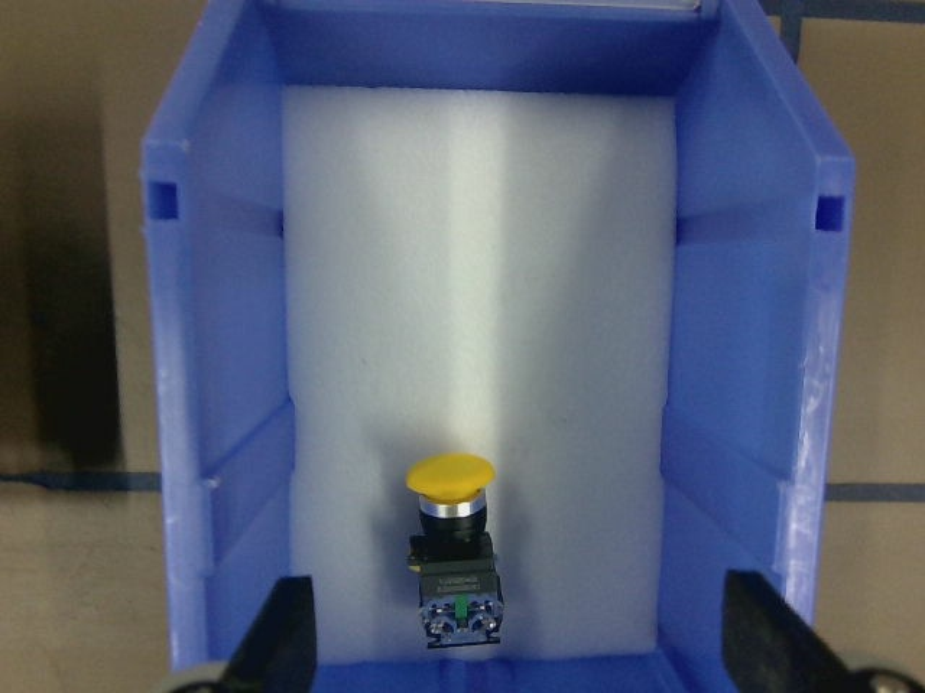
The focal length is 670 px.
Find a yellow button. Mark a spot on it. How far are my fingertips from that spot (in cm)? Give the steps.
Where the fingertips would meet: pixel (514, 588), depth ≈ 16.0 cm
Yellow button: pixel (451, 477), depth ≈ 29.0 cm
Ahead = object depth − fingertip depth = 29.0 − 16.0 = 13.0 cm
Right of the fingertips ≈ -1.8 cm
Down from the fingertips ≈ -0.1 cm
Total distance = √(ahead² + right² + down²) = √(13.0² + (-1.8)² + (-0.1)²) = 13.1 cm
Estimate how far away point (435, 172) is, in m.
0.29
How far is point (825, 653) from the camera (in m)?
0.11
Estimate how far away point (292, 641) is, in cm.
12.8
